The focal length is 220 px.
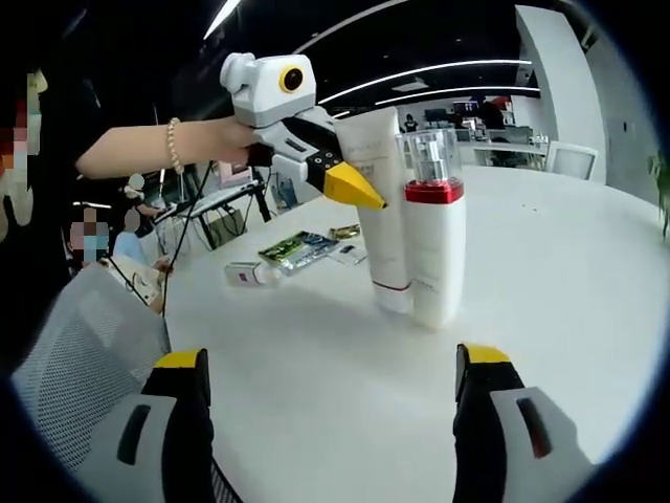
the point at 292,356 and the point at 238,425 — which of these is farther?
the point at 292,356

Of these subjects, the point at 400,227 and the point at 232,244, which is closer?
the point at 400,227

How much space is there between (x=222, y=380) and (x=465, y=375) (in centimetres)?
21.5

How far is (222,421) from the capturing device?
0.438ft

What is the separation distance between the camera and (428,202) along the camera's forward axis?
0.13 metres

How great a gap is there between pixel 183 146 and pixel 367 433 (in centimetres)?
33.3

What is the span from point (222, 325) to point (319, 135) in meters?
0.26

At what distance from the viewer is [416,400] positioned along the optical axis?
12.7 cm

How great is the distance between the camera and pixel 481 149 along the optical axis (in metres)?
1.73

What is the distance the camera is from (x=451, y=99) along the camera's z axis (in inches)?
169.45

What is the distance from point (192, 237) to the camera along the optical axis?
1489 mm

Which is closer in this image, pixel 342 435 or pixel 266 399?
pixel 342 435

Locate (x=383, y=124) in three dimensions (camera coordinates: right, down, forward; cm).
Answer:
(3.8, -9.4, 14.0)

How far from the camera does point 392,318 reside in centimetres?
21.2

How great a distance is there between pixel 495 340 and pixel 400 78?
6.25 meters

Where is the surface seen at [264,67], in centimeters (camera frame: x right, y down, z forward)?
(-5.6, -15.2, 12.9)

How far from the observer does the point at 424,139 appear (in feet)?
0.40
